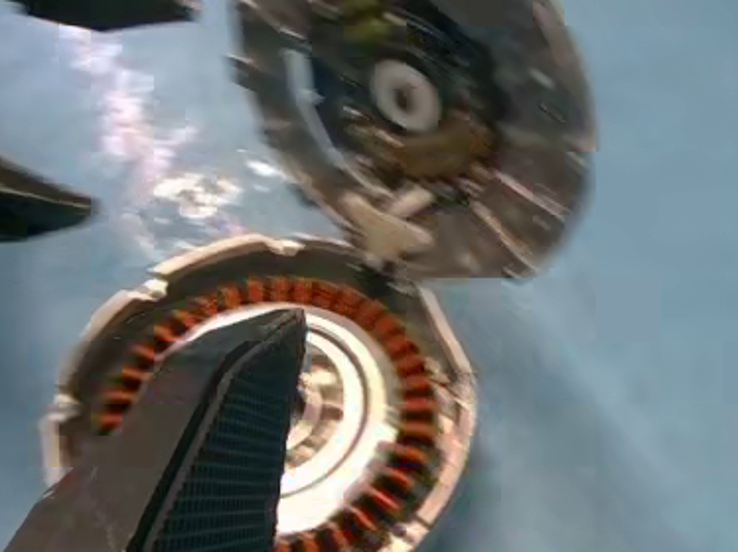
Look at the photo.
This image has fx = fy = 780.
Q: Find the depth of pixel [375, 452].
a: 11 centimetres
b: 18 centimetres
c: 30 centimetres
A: b: 18 centimetres
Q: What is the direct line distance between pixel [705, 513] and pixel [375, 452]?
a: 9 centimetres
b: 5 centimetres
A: a: 9 centimetres
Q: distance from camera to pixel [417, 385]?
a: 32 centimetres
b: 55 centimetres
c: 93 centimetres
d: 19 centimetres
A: d: 19 centimetres
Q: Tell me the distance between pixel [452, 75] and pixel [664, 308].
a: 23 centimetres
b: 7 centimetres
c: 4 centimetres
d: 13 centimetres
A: d: 13 centimetres
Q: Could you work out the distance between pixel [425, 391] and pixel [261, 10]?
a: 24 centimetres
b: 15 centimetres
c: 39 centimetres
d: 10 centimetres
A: d: 10 centimetres
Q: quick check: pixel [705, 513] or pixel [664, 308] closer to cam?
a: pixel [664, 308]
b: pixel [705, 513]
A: b: pixel [705, 513]
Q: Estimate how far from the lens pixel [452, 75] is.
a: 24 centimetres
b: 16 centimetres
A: b: 16 centimetres
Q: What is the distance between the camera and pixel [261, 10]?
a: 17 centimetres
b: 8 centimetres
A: a: 17 centimetres
